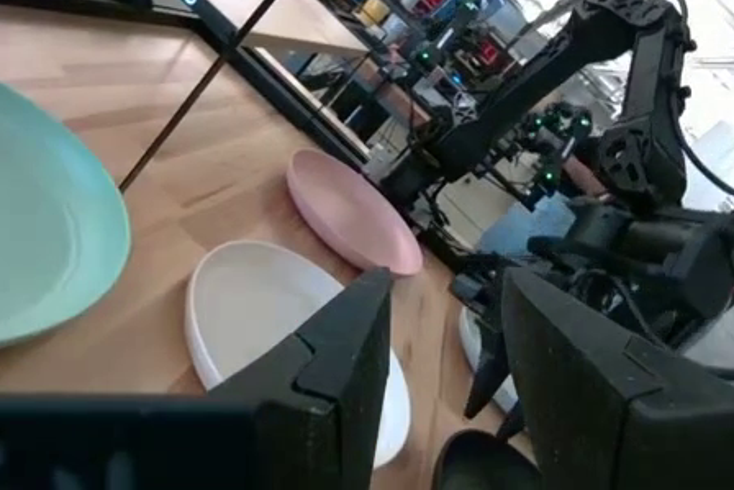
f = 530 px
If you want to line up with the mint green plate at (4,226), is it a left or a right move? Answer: left
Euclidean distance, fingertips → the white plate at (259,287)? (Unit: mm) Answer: around 325 mm
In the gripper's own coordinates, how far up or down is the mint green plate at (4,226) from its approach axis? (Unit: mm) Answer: 56 mm down
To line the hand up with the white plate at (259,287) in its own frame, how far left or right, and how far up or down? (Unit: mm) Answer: 124 mm left, 146 mm down
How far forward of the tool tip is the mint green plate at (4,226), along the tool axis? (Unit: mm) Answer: around 165 mm
